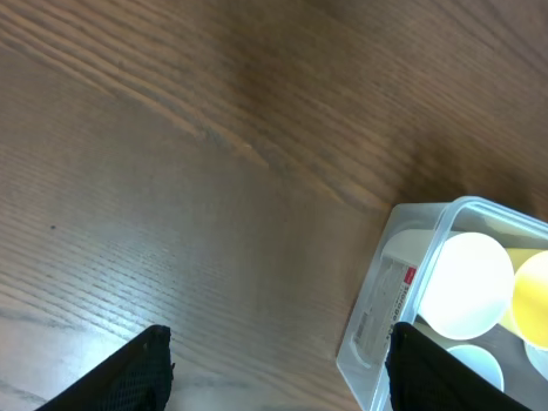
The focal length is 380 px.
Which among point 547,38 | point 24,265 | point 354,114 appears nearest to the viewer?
point 24,265

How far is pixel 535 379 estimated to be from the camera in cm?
39.8

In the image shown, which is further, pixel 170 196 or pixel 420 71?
pixel 420 71

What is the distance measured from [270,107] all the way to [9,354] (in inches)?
11.32

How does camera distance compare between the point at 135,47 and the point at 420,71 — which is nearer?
the point at 135,47

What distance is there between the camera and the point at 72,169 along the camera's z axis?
295 millimetres

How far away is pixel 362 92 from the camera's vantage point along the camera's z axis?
1.110 ft

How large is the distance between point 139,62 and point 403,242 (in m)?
0.253

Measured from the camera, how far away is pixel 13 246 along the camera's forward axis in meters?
0.290

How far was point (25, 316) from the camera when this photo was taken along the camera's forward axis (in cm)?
29.5

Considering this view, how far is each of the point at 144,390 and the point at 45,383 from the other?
293 millimetres

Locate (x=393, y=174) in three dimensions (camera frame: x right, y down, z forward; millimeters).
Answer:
(109, -28, 350)

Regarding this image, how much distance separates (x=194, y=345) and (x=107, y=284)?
89 millimetres

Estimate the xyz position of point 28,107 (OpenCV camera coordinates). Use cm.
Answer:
(-18.6, -7.4, 28.6)

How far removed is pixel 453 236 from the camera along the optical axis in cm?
26.6

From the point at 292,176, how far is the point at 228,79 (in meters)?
0.097

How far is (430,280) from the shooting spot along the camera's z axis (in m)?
0.254

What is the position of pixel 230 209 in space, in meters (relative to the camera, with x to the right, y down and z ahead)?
(-0.037, 0.003, 0.322)

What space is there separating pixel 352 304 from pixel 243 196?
0.142m

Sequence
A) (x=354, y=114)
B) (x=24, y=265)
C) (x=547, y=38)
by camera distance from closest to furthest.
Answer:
(x=24, y=265) < (x=354, y=114) < (x=547, y=38)

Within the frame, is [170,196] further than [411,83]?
No

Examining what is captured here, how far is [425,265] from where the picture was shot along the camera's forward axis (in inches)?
10.03

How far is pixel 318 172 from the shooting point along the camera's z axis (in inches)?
13.20
